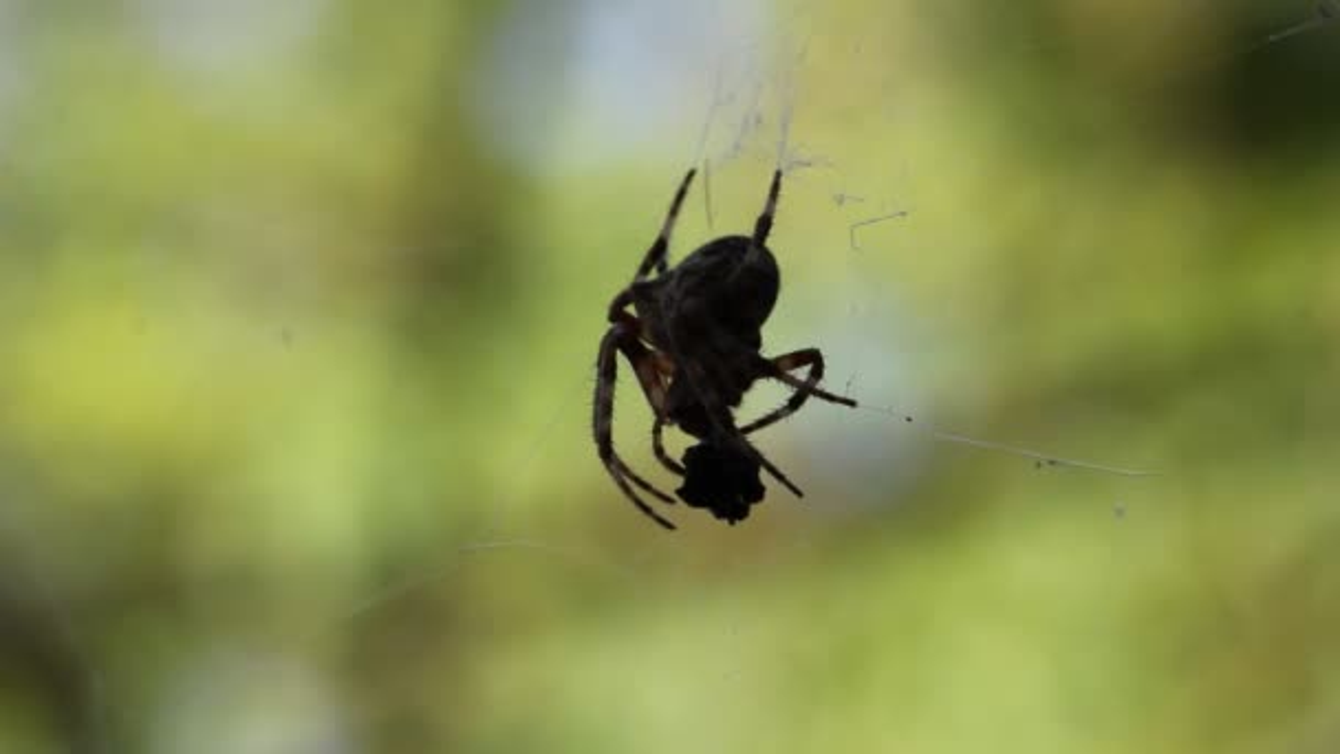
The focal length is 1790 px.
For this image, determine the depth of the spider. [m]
0.125
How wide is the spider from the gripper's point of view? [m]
0.018
